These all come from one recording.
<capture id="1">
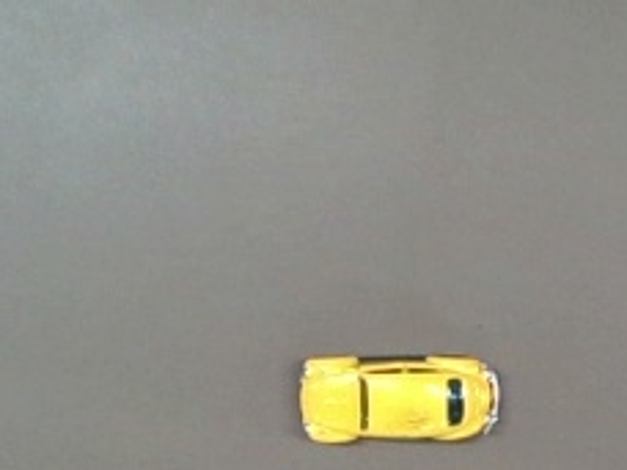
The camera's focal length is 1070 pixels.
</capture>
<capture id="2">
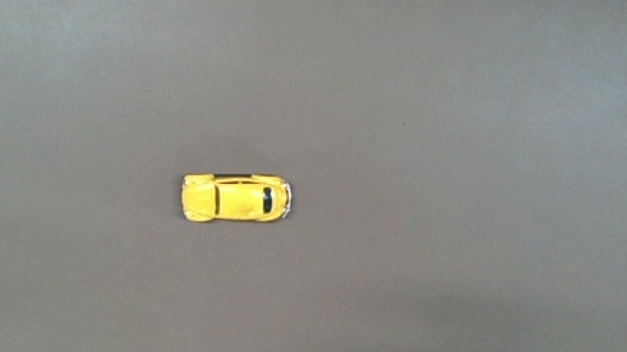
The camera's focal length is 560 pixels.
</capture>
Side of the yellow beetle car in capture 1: right.
